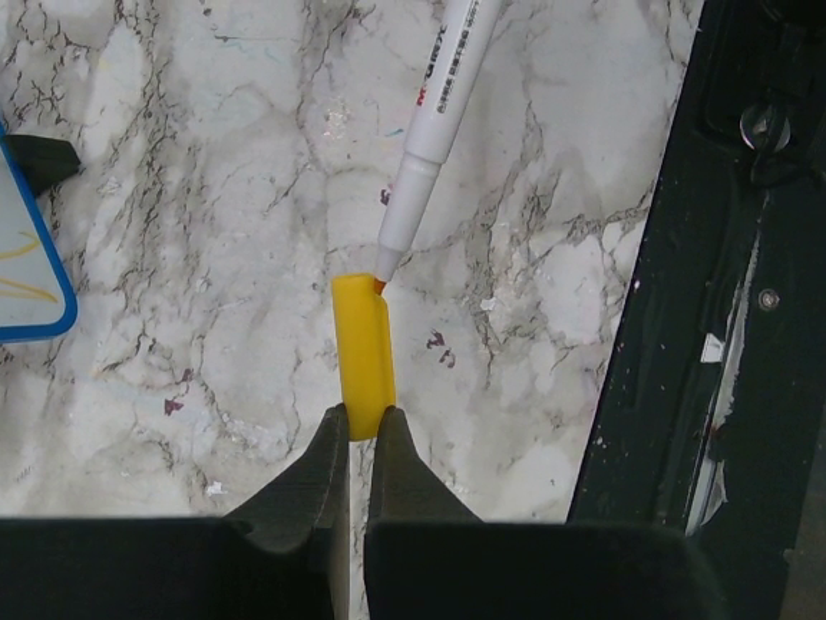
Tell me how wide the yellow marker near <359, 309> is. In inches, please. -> The yellow marker near <359, 309> has a width of 0.5 inches.
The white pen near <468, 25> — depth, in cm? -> Seen from the camera, the white pen near <468, 25> lies at a depth of 10.5 centimeters.
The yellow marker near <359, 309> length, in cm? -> The length of the yellow marker near <359, 309> is about 4.1 centimeters.
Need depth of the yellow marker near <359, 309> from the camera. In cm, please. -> From the viewpoint of this photo, the yellow marker near <359, 309> is 13.6 centimeters away.
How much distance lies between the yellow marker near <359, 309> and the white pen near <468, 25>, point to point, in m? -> Taking depth into account, the yellow marker near <359, 309> and the white pen near <468, 25> are 0.064 meters apart.
